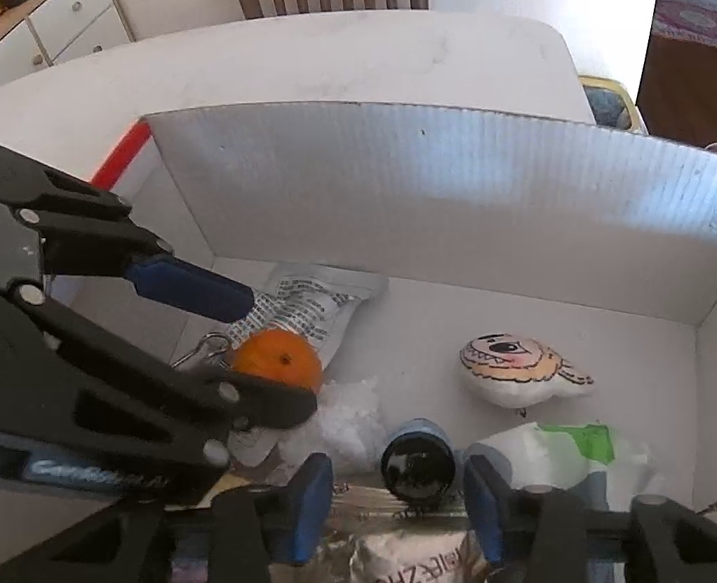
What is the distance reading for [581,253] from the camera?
219mm

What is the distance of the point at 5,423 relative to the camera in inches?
3.18

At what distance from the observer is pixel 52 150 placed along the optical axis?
450 mm

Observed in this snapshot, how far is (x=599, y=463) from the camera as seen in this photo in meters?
0.15

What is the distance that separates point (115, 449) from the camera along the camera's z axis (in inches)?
3.81

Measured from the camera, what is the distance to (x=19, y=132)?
0.50 meters

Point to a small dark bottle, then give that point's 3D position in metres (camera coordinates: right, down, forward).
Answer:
[418, 463], at (0.018, 0.053, 0.155)

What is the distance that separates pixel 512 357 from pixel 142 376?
5.36 inches

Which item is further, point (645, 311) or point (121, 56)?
point (121, 56)

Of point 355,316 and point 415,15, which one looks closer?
point 355,316

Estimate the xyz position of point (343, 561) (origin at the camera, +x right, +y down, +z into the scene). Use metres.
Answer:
(-0.006, 0.083, 0.147)

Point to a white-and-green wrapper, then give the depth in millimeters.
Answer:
(572, 449), 160 millimeters

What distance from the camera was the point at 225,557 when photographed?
69mm

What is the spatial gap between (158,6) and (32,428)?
1390 mm

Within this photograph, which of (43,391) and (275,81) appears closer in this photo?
(43,391)

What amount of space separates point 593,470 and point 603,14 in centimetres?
117.2

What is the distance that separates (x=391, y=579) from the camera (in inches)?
5.46

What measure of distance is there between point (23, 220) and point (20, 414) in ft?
0.26

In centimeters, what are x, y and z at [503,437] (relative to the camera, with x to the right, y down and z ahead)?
(5.1, 5.1, 17.6)

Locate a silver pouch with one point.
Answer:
[397,568]
